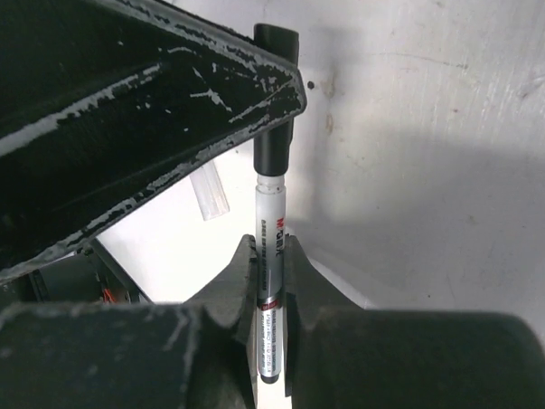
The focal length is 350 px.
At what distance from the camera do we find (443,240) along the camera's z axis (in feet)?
0.34

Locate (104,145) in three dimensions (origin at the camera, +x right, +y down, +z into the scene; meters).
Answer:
(-0.036, -0.013, 0.075)

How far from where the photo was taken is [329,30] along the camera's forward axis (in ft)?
0.37

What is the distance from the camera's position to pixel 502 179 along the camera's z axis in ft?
0.29

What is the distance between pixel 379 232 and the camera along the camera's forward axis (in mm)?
119

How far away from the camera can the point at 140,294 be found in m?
0.34

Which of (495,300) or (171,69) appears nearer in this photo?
(171,69)

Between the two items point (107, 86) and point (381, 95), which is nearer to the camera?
point (107, 86)

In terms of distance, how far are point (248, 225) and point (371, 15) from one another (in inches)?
4.22

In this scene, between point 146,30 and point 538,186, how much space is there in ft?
0.31

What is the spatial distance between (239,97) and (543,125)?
0.07 metres

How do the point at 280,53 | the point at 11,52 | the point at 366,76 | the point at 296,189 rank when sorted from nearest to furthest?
the point at 11,52
the point at 280,53
the point at 366,76
the point at 296,189

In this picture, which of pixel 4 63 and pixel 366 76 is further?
pixel 366 76

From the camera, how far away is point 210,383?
4.1cm

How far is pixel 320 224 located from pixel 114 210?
0.265 ft

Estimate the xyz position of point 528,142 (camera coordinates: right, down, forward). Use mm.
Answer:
(60, -15, 81)

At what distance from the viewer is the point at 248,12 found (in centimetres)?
13.9

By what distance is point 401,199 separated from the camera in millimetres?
109

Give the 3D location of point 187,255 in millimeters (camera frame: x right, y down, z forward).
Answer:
(-57, 34, 237)

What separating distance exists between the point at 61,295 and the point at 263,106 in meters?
0.39

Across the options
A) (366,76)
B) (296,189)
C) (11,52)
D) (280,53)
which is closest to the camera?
(11,52)

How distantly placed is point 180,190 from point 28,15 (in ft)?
0.53

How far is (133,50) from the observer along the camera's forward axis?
7.1cm
